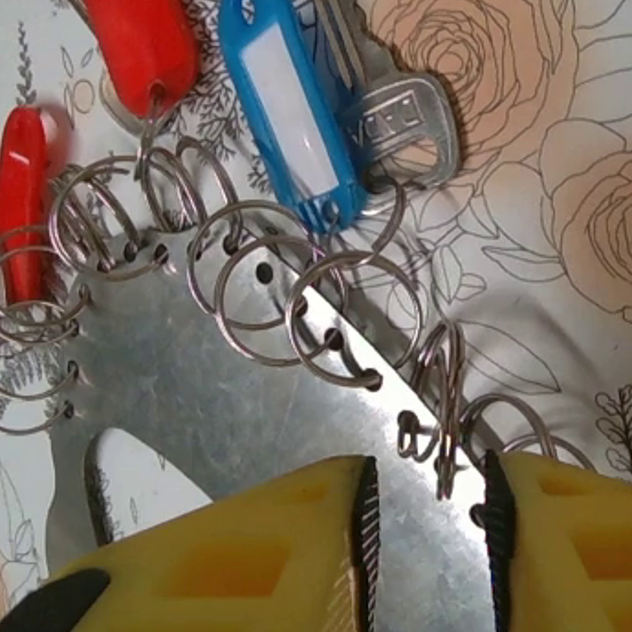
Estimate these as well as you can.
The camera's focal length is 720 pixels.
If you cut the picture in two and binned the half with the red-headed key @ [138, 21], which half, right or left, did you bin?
Left

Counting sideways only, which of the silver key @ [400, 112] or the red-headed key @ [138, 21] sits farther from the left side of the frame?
The silver key

